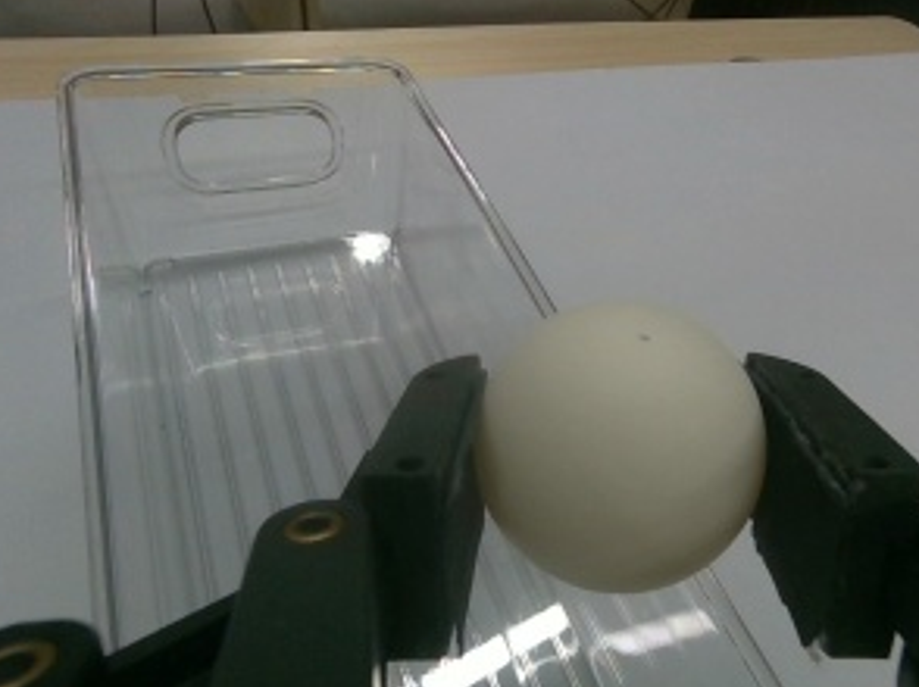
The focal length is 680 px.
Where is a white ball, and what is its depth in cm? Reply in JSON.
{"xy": [623, 438], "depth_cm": 6.6}
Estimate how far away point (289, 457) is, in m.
0.204
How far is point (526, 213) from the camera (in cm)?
30.0
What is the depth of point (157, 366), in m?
0.215
